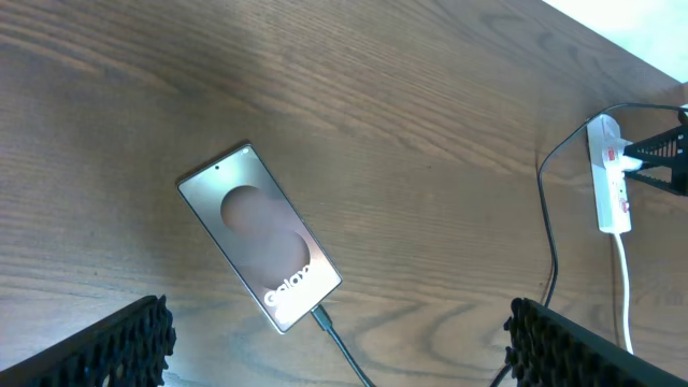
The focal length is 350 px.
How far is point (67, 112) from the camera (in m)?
0.28
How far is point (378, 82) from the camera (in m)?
0.42
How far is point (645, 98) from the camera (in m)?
0.76
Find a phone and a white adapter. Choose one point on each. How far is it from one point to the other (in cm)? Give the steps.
Phone: pixel (234, 198), depth ≈ 31.9 cm
White adapter: pixel (610, 162), depth ≈ 57.4 cm
Gap across the image ≈ 54.2 cm
Depth gap = 57.4 - 31.9 = 25.5 cm
Straight-line distance = sqrt(gap across the image^2 + depth gap^2) = sqrt(54.2^2 + 25.5^2) = 59.9 cm
